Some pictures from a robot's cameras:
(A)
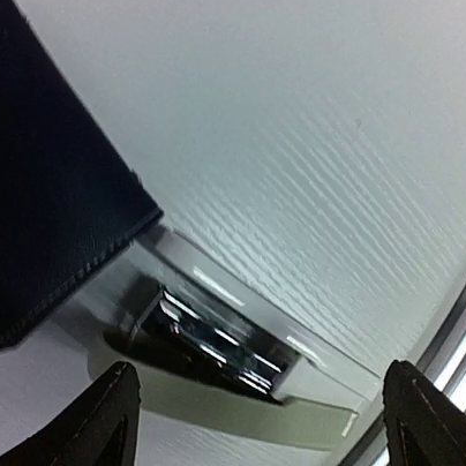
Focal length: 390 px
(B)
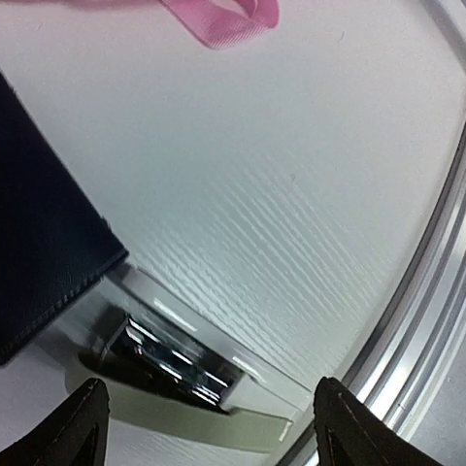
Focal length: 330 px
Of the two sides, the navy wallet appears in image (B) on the left.
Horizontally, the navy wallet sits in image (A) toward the left.
